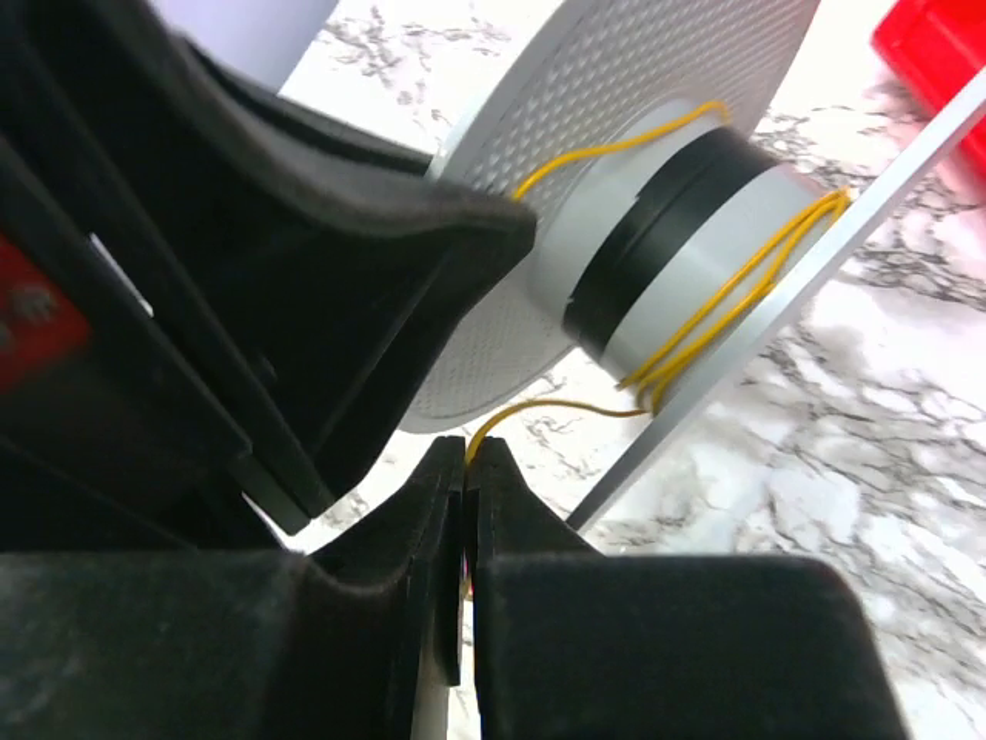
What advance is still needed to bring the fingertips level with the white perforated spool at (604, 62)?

2.2 in

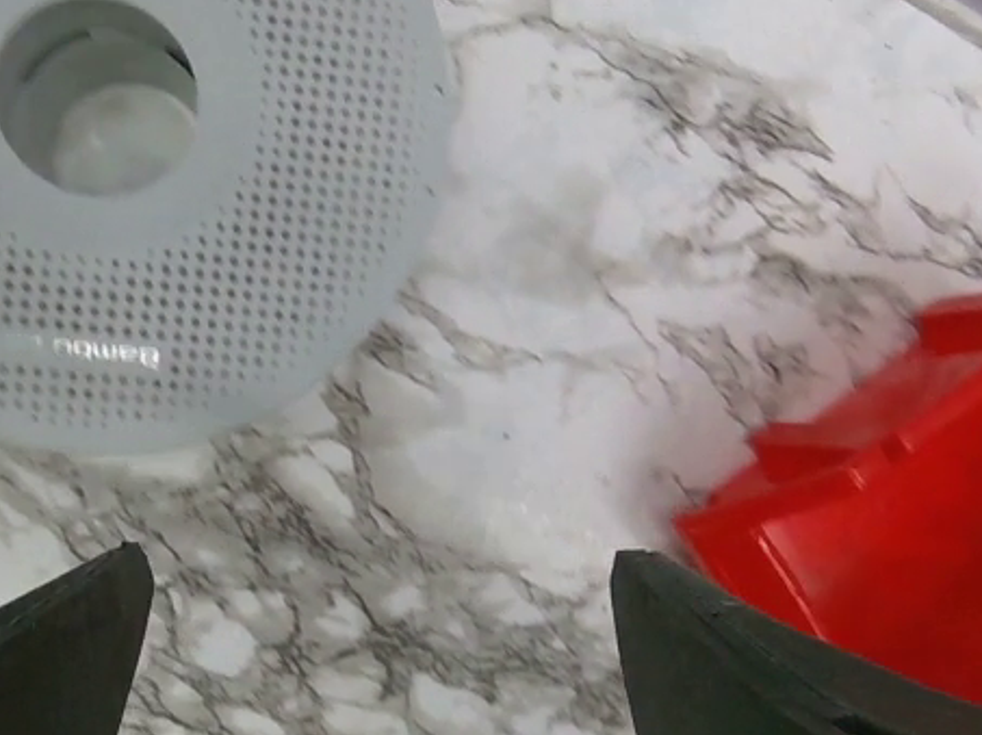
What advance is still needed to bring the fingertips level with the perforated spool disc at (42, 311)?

4.0 in

